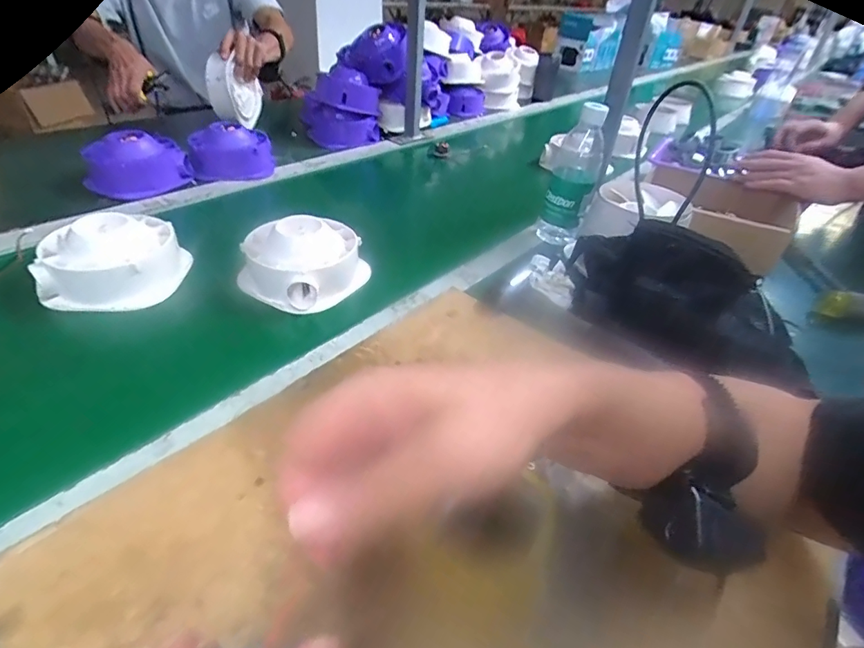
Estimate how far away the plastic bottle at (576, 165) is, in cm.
63.9
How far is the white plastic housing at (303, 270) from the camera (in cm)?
53.6
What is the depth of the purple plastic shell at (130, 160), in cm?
70.3
